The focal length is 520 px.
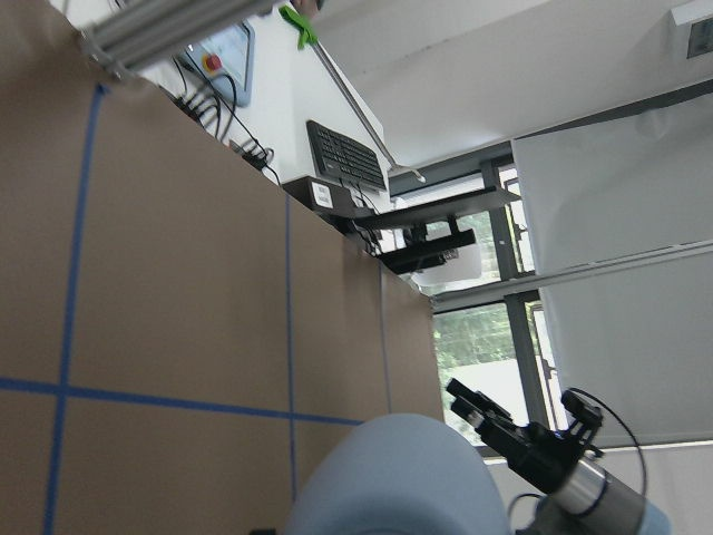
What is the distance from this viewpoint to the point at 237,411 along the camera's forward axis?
0.72 metres

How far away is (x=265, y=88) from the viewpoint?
1.17 meters

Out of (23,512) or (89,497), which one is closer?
(23,512)

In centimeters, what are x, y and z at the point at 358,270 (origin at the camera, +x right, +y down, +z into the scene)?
(0.4, 0.1, 118.2)

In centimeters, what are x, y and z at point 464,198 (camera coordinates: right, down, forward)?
(22.2, -14.6, 106.6)

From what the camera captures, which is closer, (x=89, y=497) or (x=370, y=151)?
(x=89, y=497)

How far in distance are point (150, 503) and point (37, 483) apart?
13.4 centimetres

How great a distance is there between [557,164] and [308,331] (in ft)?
8.06

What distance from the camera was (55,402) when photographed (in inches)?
19.19

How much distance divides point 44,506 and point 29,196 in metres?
0.29

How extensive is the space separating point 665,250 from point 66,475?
4.637 ft

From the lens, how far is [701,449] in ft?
7.01

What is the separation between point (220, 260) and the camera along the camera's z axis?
749mm

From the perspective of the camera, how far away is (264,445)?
29.58 inches

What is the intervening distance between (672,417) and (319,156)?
2.04 m

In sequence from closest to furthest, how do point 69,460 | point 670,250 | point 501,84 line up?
point 69,460, point 670,250, point 501,84

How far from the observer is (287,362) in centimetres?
85.2

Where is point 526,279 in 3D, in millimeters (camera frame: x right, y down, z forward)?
(491, 27, 1496)

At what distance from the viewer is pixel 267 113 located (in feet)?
3.79

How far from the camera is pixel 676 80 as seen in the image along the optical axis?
2684 millimetres

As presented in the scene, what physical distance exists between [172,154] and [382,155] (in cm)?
125.2

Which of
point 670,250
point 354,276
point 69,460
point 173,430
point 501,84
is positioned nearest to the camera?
point 69,460

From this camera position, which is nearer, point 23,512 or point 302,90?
point 23,512
